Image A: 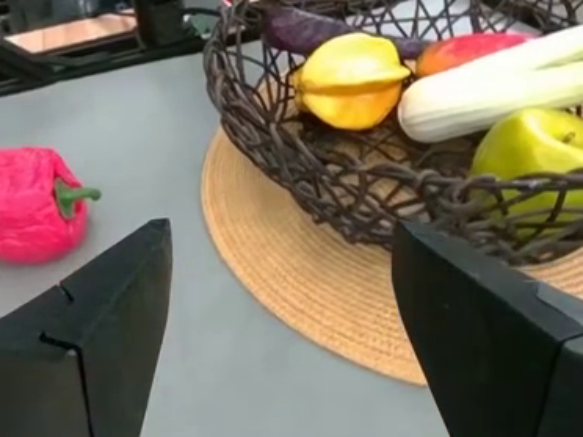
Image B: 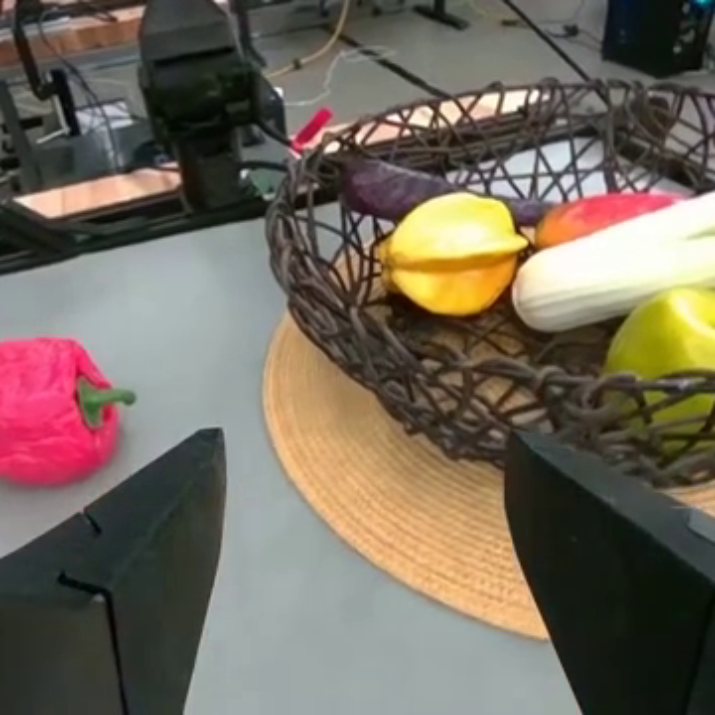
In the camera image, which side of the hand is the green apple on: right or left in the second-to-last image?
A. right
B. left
A
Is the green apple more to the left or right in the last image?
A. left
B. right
B
